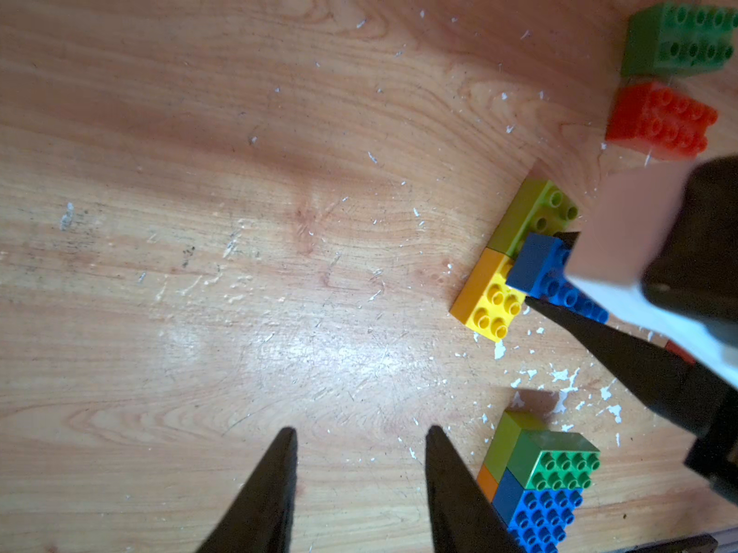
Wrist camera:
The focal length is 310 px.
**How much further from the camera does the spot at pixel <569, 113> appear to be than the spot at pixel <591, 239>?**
9.8 cm

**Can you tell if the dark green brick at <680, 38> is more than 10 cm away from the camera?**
yes

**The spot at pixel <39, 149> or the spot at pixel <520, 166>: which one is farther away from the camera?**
the spot at pixel <520, 166>

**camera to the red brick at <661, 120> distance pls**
19.8 cm

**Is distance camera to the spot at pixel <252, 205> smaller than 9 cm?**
no

